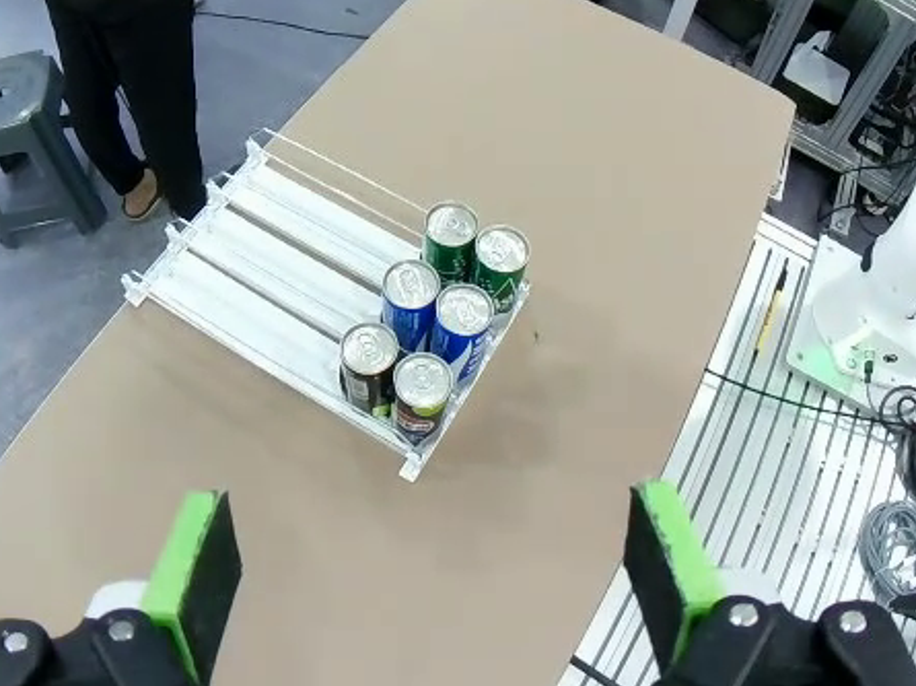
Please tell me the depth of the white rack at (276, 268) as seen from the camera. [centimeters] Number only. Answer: 81.4
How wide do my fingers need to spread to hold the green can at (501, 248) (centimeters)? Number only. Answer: 4.6
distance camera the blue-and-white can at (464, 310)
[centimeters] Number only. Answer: 65.0
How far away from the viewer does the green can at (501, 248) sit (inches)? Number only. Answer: 26.9
